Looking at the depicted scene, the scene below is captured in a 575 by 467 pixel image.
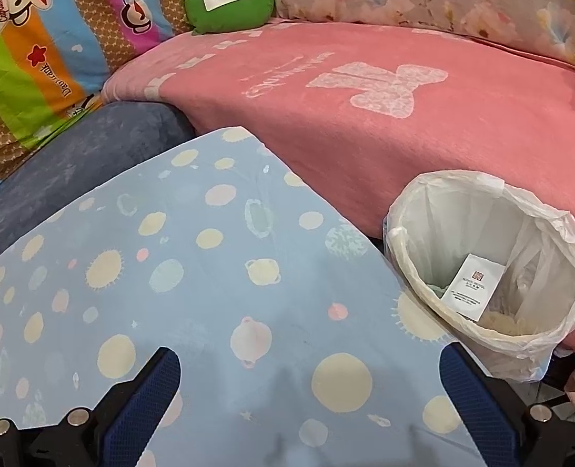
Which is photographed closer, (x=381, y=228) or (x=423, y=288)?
(x=423, y=288)

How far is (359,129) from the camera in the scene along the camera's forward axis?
47.4cm

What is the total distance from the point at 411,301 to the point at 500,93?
506 mm

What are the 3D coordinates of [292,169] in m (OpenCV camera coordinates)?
(0.009, -0.123, 0.614)

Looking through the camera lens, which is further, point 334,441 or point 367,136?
point 367,136

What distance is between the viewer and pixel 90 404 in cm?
26.3

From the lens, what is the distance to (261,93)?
0.58 m

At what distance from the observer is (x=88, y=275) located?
0.39 meters

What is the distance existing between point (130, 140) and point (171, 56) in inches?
16.55

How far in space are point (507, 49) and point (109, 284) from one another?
3.715ft

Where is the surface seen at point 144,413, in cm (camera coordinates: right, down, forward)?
(-4.4, 5.3, 8.0)

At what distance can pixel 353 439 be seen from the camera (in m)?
0.22

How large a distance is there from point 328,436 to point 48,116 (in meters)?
1.13

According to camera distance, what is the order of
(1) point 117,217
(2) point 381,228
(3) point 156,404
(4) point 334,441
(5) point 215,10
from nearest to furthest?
(3) point 156,404 → (4) point 334,441 → (1) point 117,217 → (2) point 381,228 → (5) point 215,10

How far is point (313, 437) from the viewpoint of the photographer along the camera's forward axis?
0.741ft

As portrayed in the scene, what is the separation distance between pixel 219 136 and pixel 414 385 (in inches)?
20.31

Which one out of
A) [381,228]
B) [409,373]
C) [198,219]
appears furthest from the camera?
[381,228]

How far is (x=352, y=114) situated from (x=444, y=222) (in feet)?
0.72

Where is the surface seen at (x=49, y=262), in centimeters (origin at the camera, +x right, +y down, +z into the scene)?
(-39.0, 4.0, 42.4)

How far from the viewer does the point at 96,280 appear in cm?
37.8

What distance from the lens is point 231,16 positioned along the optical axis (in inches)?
41.15

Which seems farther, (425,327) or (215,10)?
(215,10)

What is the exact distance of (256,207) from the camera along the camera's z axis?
0.42 metres
